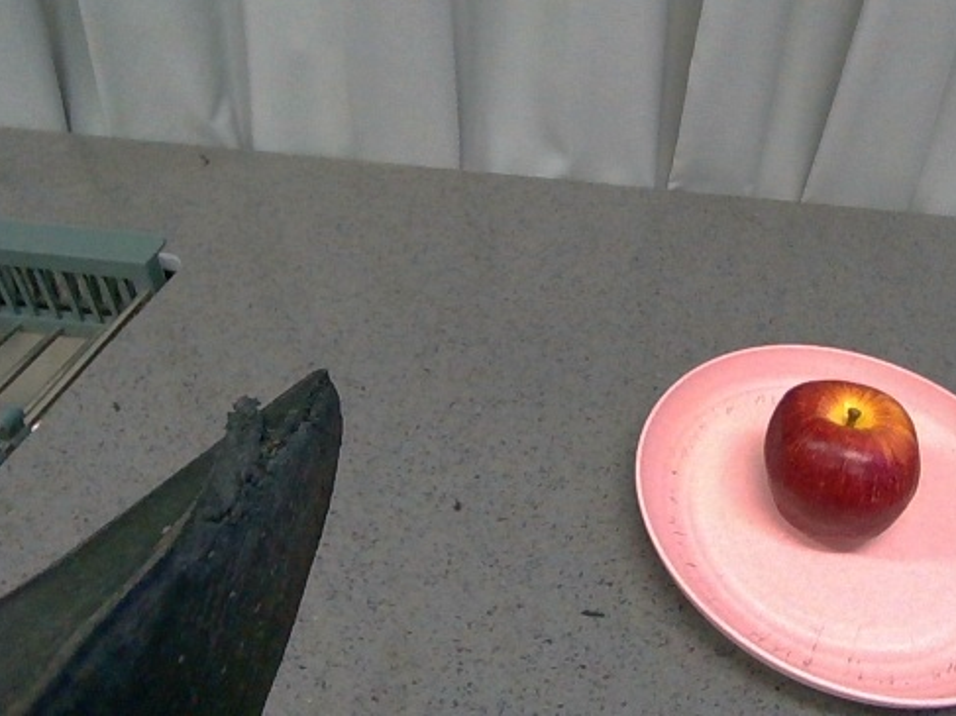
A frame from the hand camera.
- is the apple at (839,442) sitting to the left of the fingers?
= nope
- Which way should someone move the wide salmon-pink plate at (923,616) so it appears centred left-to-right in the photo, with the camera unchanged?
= left
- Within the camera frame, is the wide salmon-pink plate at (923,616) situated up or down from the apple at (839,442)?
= down
